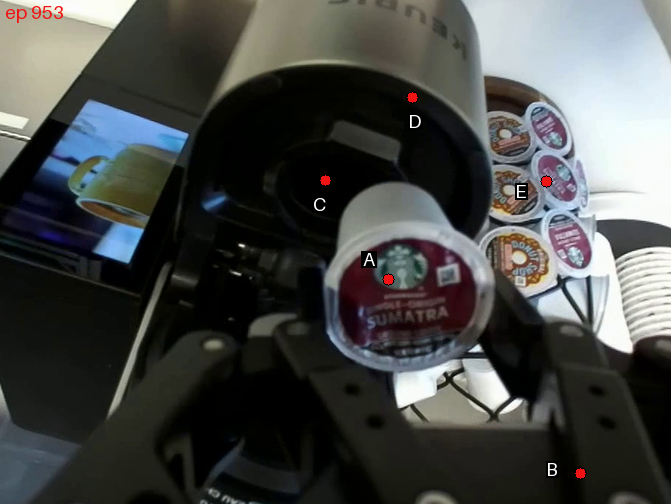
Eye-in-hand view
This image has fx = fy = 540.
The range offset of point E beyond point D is 251 millimetres.
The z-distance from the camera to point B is 77 millimetres.
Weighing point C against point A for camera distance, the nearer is point A.
